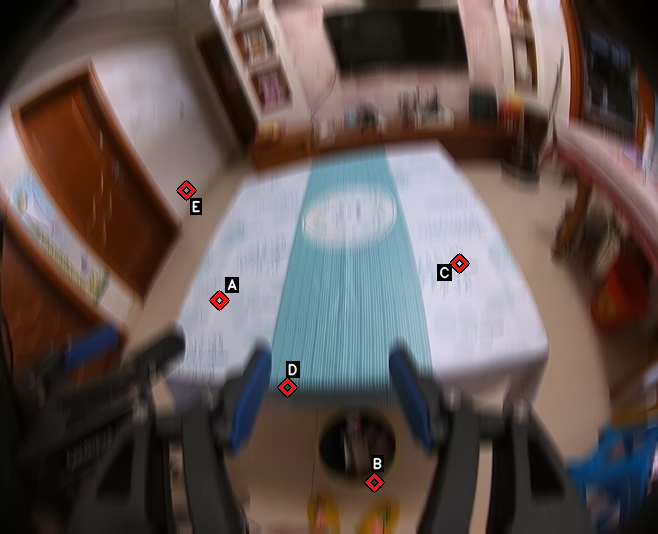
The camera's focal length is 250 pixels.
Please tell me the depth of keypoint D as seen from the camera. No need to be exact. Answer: Looking through the camera, keypoint D is about 32 cm away.
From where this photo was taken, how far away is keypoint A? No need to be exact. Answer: The depth of keypoint A is 45 cm.
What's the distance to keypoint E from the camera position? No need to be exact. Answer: Keypoint E is at a depth of 227 cm.
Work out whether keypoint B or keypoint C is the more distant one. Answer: Between keypoint B and keypoint C, the one lying at greater depth is keypoint B.
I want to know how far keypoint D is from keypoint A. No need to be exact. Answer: The 3D distance between keypoint D and keypoint A comes to 23 cm.
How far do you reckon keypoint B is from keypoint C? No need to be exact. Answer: Keypoint B and keypoint C are 58 cm apart.
